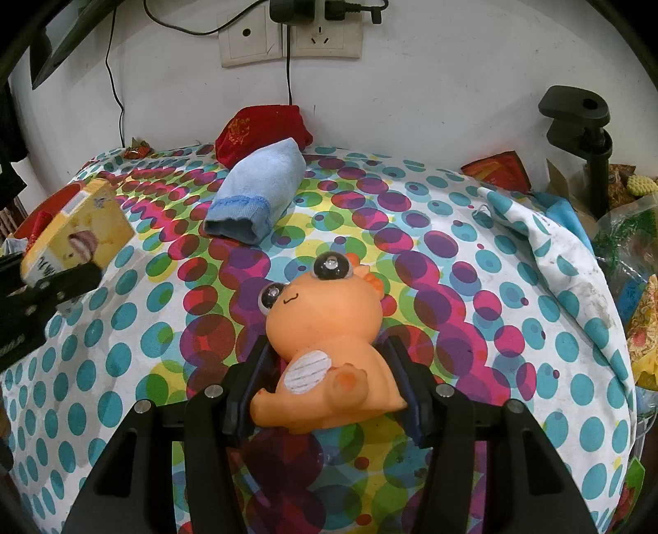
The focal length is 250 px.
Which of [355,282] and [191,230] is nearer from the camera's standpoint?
[355,282]

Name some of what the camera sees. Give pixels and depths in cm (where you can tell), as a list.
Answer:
- folded light-blue sock (255, 197): 15.6 cm
- red pouch (255, 131): 22.4 cm
- black clamp (583, 123)
- orange big-eyed rubber toy (324, 311): 9.0 cm

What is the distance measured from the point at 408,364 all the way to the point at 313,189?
0.177m

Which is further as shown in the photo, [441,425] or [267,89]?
[267,89]

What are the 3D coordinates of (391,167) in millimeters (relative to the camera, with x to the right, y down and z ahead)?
(68, -119, 248)

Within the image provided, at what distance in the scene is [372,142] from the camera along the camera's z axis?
262 mm

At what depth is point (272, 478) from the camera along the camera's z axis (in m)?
0.085

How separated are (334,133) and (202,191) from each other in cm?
16.4

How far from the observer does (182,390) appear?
0.108m

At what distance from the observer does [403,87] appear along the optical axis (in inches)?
7.89

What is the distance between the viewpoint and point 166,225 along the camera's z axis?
0.193 meters

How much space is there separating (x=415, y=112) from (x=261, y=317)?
0.254m

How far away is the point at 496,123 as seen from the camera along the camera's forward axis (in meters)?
0.193

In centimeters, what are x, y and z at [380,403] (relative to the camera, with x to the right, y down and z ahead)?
(1.7, 3.9, 7.2)

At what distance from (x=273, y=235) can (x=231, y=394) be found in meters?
0.129

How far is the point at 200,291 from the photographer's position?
14.9 centimetres

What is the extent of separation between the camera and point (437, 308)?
141 mm
